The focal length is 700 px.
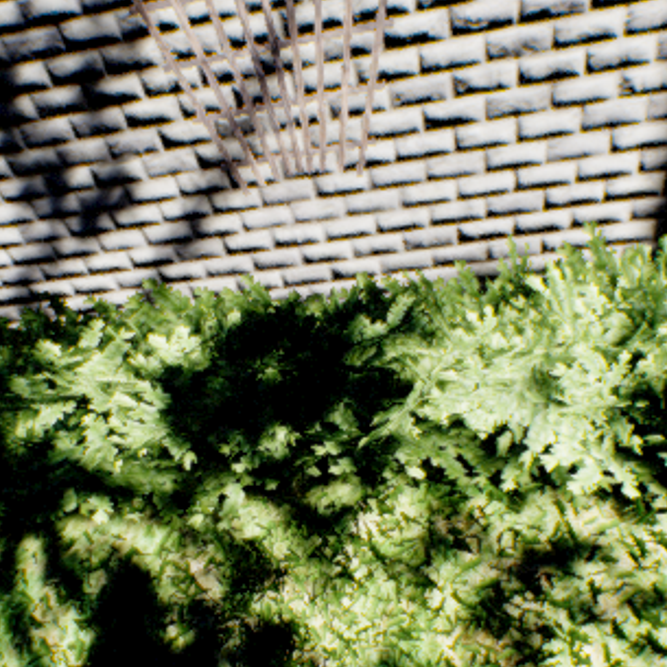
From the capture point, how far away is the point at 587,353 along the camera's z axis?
295 centimetres

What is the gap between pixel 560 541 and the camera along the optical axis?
128 inches

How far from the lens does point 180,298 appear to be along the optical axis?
3490mm

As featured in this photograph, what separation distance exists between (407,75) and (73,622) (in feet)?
9.50

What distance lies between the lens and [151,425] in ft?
10.6

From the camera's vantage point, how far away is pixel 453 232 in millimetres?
3537

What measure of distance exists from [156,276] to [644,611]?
2.84 metres

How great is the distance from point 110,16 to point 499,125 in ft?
5.44

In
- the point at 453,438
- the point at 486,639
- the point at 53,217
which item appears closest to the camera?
the point at 486,639

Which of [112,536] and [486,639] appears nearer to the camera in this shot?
[486,639]

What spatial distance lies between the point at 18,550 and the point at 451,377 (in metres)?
2.52

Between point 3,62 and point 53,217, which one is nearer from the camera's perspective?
point 3,62

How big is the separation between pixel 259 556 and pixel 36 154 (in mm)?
2168

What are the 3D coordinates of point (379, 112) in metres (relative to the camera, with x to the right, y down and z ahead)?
(0.18, -0.91, 3.19)

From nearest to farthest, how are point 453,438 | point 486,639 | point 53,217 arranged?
point 486,639
point 453,438
point 53,217

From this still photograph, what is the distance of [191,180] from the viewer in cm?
340

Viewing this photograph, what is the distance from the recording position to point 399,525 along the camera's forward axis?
10.9 feet

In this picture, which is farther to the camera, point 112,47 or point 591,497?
point 591,497

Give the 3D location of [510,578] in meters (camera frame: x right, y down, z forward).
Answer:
(0.81, 1.14, 3.13)

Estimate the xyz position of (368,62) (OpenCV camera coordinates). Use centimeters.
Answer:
(13, -106, 306)

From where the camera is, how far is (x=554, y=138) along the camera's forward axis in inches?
128

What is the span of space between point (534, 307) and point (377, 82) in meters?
1.15

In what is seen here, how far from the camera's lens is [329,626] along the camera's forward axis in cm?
308
